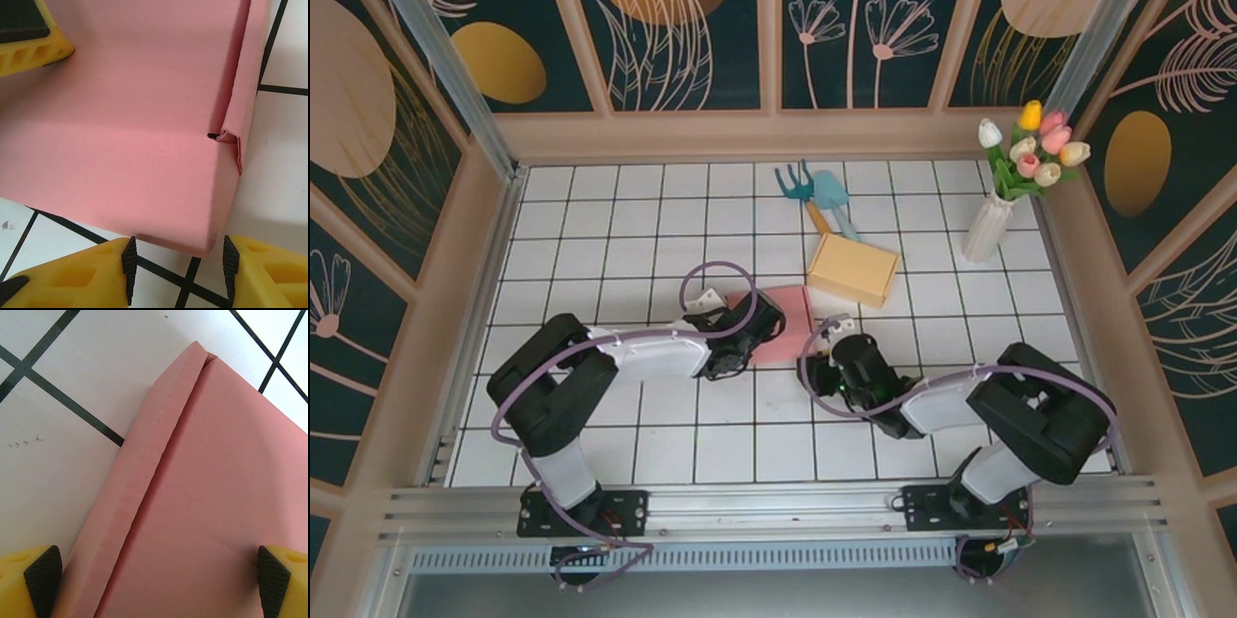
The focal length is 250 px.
Say the depth of the box located at column 129, row 129.

4.1 in

Say the depth of the spot at pixel column 286, row 175.

4.1 in

Say the depth of the spot at pixel column 199, row 277.

4.1 in

Say the depth of the spot at pixel column 83, row 216.

4.2 in

Say the depth of the spot at pixel column 131, row 242.

3.4 in

Say the depth of the spot at pixel column 241, row 182.

4.4 in

What's the depth of the spot at pixel column 241, row 22 in this frame?

3.9 in

